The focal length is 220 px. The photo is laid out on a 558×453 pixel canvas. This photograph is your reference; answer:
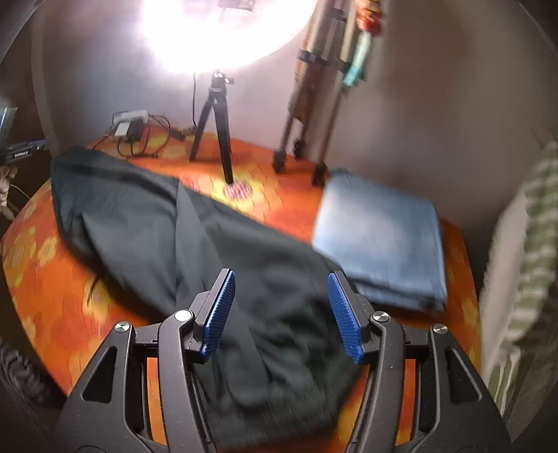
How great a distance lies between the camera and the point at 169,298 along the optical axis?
21.5 cm

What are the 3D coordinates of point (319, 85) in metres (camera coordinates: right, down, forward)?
(0.080, -0.263, 0.359)

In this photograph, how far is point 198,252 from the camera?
0.285m

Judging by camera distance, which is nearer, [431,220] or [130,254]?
[130,254]

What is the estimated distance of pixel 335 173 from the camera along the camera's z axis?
0.422 meters

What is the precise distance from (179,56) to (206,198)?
1.235 feet

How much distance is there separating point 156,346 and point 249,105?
1.624 ft

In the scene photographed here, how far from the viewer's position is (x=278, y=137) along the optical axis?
0.483m

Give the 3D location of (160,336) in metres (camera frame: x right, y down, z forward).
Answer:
(-0.043, 0.042, 0.061)

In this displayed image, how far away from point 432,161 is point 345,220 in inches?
10.82

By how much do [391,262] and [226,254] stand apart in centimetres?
24.6

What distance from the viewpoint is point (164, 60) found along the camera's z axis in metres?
0.384

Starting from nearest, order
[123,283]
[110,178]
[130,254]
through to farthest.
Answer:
1. [123,283]
2. [130,254]
3. [110,178]

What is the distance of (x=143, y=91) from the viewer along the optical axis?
46.3cm

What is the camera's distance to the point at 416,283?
0.267 m

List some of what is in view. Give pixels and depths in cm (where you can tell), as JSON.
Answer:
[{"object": "small black tripod", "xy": [216, 115], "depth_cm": 32.9}, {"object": "pants", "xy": [146, 223], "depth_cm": 30.6}, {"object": "glaring lamp", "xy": [223, 27]}, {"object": "folded blue cloth", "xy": [379, 240], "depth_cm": 32.3}]

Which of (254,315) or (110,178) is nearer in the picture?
(254,315)

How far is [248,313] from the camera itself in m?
0.242
